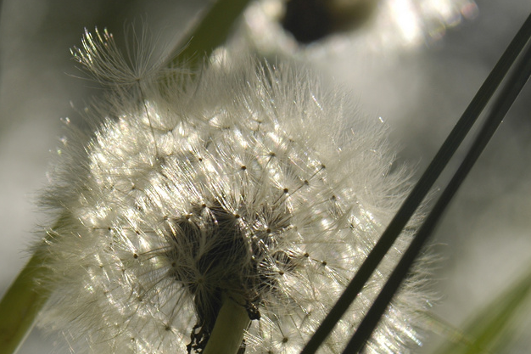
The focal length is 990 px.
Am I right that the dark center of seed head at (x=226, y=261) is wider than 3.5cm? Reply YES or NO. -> NO
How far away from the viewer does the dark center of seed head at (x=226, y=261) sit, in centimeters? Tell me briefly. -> Roughly 11.7cm from the viewpoint.
